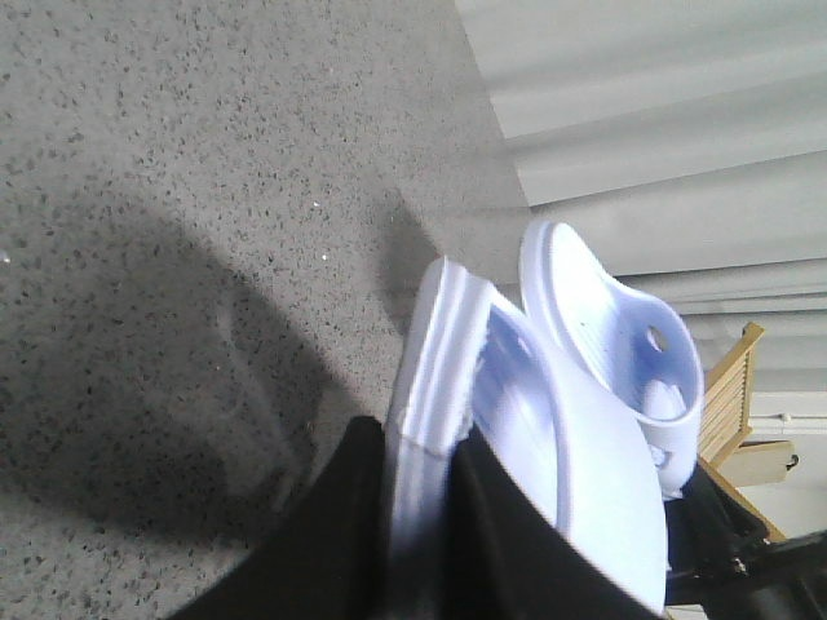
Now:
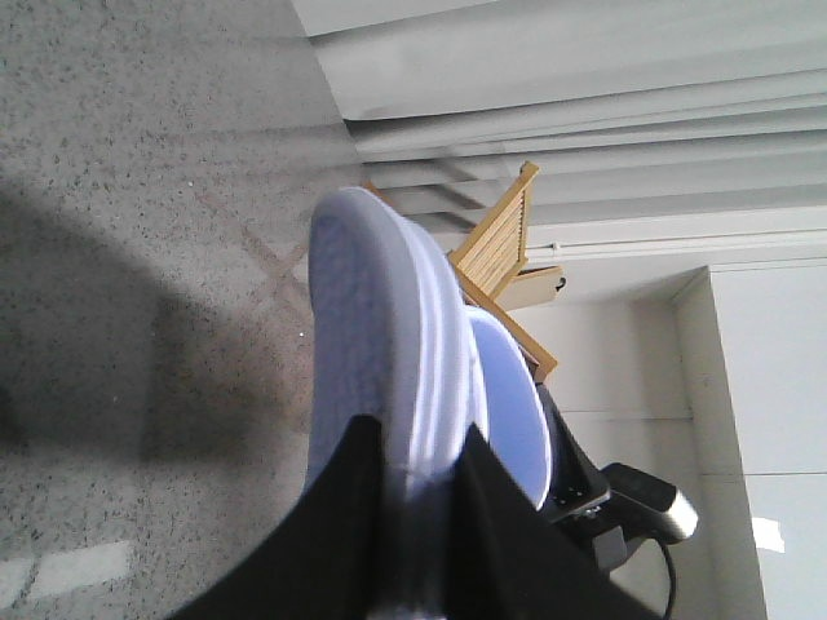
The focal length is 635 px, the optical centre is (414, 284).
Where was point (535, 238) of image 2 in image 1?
[760, 406]
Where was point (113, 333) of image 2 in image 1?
hidden
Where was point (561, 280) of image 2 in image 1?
[793, 458]
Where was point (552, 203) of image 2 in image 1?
[779, 368]
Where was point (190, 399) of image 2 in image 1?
hidden
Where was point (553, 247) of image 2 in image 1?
[782, 418]
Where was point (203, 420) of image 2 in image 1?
hidden
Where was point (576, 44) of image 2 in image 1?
[803, 207]
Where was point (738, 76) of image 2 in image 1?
out of view
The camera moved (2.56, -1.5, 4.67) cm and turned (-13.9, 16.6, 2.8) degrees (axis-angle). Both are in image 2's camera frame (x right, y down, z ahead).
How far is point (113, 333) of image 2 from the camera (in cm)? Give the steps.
Match in image 1: hidden, so can't triangulate
Depth by eye ≈ 32.9 cm
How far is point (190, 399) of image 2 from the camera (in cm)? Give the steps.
Match in image 1: hidden, so can't triangulate
Depth by eye ≈ 40.9 cm
